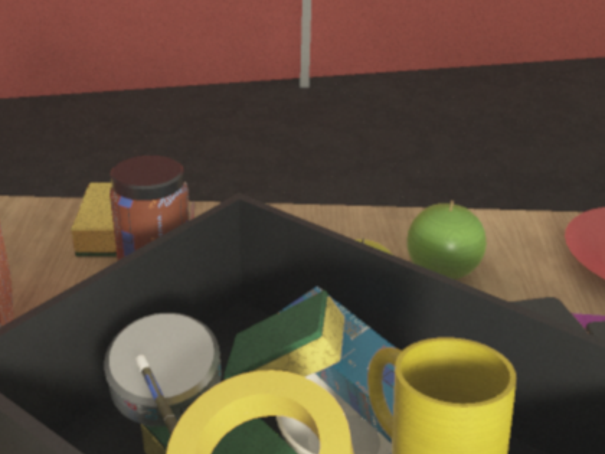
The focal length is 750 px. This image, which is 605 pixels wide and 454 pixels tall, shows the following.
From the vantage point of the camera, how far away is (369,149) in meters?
2.655

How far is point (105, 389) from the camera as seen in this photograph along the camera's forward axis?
2.054 feet

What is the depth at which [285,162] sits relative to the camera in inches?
100.38

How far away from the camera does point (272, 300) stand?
0.720 meters

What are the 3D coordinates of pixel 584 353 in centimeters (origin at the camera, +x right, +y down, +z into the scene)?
(20.0, 9.0, 53.4)

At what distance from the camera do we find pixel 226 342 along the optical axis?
0.696m

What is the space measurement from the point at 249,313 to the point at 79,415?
19.2cm

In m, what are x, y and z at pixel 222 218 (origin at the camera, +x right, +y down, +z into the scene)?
(-0.073, -0.008, 0.678)

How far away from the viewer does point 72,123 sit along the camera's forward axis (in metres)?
2.781

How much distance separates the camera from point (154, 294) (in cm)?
63.7

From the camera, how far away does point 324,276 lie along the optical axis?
26.09 inches

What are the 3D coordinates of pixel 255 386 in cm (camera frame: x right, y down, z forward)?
(-3.0, 10.2, 48.1)

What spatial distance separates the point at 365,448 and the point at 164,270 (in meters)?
0.220

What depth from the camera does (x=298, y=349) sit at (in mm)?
549
